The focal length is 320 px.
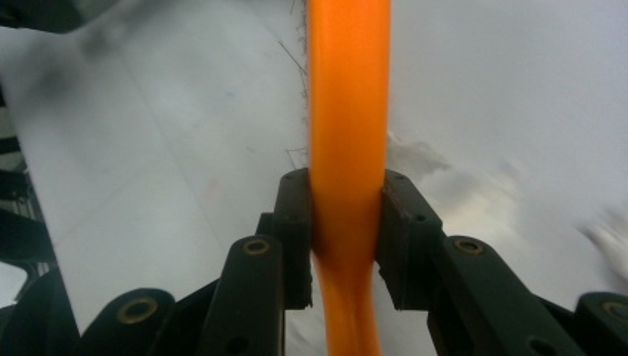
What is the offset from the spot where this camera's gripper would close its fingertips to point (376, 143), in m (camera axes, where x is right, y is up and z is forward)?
(0.009, 0.016, -0.024)

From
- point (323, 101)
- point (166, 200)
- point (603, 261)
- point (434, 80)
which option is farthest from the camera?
point (166, 200)

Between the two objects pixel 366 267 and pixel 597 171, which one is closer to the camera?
pixel 366 267

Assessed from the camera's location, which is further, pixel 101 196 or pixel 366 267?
pixel 101 196

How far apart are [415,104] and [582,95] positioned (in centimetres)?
6.7

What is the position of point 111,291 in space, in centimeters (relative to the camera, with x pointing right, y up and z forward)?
(-12.0, -6.8, 19.0)

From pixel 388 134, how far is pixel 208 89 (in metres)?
0.114

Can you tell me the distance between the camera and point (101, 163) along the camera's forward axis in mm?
212

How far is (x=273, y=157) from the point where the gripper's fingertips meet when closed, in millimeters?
71

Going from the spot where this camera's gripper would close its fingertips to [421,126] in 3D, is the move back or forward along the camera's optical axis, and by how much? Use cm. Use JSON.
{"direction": "forward", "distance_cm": 4.1}

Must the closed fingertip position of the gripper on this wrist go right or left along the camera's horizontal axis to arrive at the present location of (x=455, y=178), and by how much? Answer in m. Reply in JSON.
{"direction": "right", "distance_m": 0.055}

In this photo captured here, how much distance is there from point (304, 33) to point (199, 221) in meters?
0.123

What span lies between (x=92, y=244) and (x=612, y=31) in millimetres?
292

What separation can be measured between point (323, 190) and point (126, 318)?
54 mm

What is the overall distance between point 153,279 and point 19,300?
211 mm

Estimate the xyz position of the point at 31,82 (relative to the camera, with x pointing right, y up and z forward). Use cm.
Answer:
(-21.9, 7.4, 24.9)

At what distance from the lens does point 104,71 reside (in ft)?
0.748

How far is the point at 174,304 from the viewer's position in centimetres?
5.9

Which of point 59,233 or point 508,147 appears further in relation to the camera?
point 59,233

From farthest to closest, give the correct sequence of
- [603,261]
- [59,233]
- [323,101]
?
[59,233] → [603,261] → [323,101]

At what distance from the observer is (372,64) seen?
0.275 ft

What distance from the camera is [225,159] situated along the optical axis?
0.183 meters

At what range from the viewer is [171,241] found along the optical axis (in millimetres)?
184

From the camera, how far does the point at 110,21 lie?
236 millimetres

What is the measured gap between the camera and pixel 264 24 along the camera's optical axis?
19.4 centimetres

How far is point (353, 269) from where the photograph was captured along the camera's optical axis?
0.093 metres

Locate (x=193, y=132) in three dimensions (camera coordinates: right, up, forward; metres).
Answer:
(-0.073, 0.027, 0.194)
